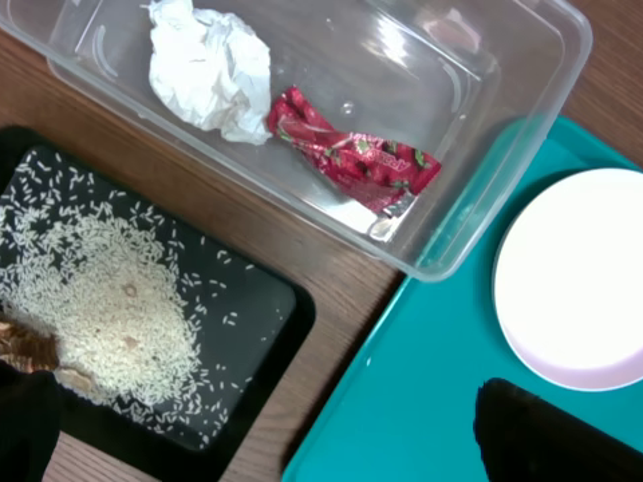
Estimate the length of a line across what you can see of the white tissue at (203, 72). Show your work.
Actual size ≈ 8.3 cm
Endpoints: (150, 72), (268, 72)
Size in the image = 268 - 150 = 118 px
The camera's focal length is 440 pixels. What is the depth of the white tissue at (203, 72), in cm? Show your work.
Distance = focal length × actual size / size in the image = 440 × 8.3 / 118 = 30.9 cm
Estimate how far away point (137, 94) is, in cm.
33.9
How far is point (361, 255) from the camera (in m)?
0.37
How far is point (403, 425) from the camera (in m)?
0.38
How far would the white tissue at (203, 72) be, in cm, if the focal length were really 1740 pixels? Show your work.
Distance = focal length × actual size / size in the image = 1740 × 8.3 / 118 = 122.4 cm
